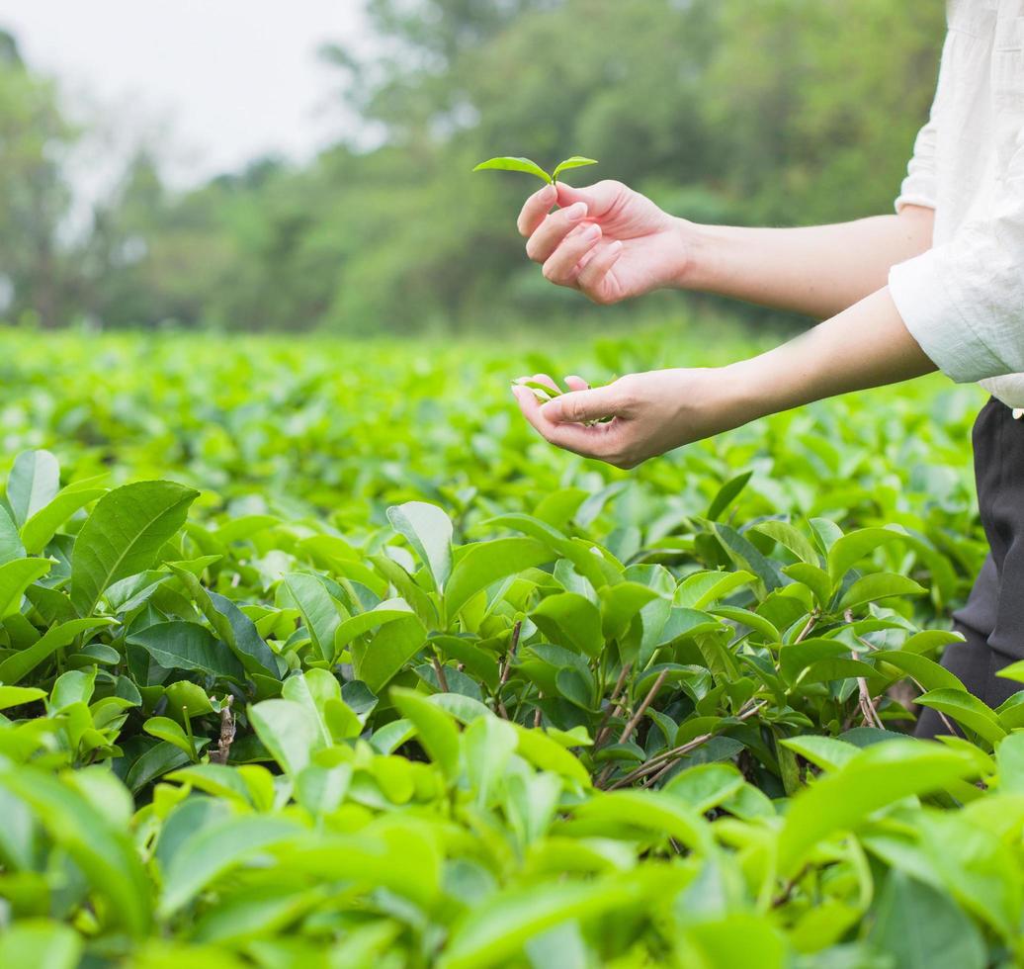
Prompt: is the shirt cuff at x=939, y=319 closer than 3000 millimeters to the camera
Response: yes

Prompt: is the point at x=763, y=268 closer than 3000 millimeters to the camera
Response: yes

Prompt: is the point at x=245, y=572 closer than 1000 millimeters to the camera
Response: no

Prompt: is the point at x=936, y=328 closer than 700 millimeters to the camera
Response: no

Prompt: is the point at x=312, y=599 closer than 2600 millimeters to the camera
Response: yes

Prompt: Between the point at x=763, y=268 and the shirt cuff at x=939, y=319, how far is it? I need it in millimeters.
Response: 422 millimeters or so.

